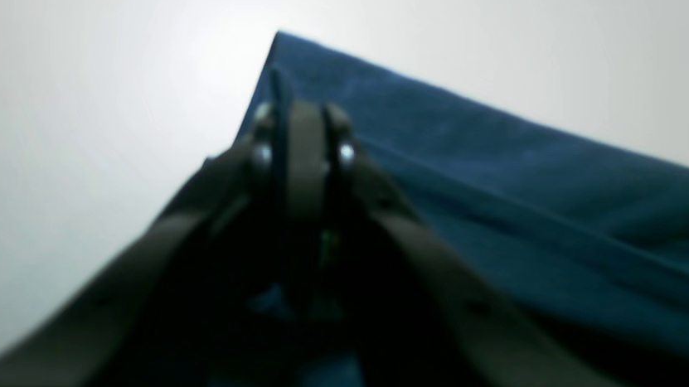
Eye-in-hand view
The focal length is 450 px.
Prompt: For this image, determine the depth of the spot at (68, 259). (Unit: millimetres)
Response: approximately 133 mm

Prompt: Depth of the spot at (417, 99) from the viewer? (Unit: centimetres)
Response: approximately 16.8 cm

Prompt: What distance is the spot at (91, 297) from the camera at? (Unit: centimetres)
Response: approximately 6.1 cm

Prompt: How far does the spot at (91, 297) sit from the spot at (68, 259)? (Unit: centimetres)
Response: approximately 8.9 cm

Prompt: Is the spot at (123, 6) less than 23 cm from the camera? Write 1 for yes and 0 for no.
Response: 1

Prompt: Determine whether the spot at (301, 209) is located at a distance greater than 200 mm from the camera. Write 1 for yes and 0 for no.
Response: 0

